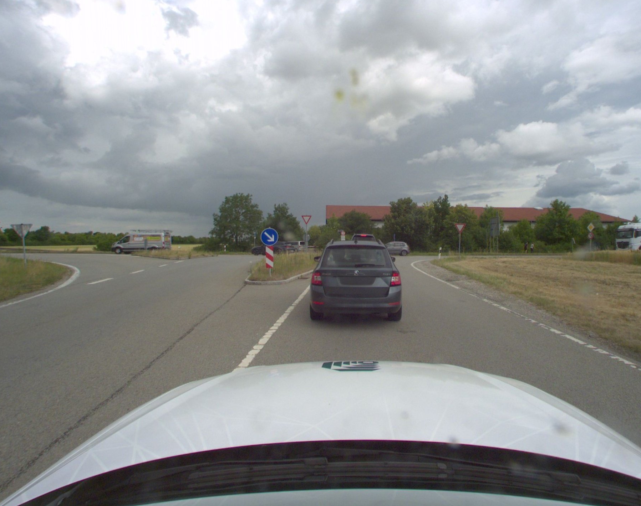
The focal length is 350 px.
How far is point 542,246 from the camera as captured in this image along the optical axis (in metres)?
48.5

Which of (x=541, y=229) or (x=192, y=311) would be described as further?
(x=541, y=229)

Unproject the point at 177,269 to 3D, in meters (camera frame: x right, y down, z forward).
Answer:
(-6.82, 0.73, 17.32)

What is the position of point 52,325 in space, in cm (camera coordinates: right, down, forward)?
(-467, 123, 654)

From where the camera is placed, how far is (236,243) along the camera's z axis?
1997 inches

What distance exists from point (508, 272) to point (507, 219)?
56.7 meters

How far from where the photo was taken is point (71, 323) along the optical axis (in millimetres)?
6662

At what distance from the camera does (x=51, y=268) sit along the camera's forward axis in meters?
18.4

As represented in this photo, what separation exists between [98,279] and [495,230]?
4184 centimetres

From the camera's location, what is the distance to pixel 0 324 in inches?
270

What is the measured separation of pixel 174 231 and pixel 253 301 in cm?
3462

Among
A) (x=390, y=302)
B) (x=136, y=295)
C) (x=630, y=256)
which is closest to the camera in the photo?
(x=390, y=302)

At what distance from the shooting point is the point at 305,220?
2762 centimetres

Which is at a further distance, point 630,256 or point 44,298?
point 630,256

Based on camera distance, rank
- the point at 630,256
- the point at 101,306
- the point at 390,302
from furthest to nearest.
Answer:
1. the point at 630,256
2. the point at 101,306
3. the point at 390,302

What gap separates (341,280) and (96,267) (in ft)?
59.4

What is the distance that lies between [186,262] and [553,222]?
52.7 m

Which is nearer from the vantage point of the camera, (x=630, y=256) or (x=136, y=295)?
(x=136, y=295)

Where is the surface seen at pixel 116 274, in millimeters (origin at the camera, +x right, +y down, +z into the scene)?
(-8439, 848, 15216)

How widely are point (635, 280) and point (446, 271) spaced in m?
7.32

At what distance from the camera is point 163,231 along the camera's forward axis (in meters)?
39.3

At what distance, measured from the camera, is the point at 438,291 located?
9.87 metres

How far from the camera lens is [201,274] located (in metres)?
14.9
